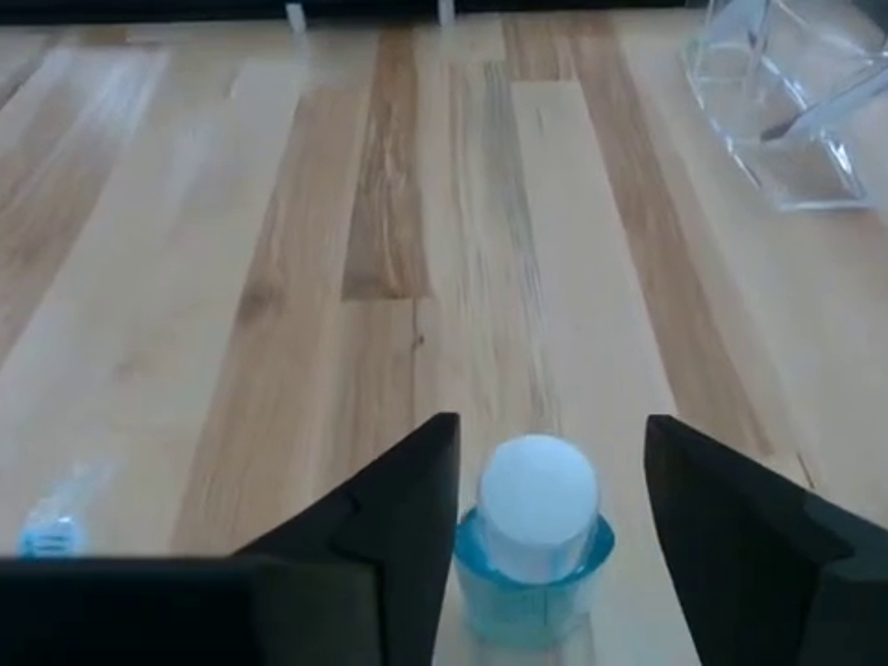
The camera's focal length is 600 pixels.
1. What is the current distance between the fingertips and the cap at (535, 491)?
~11 millimeters
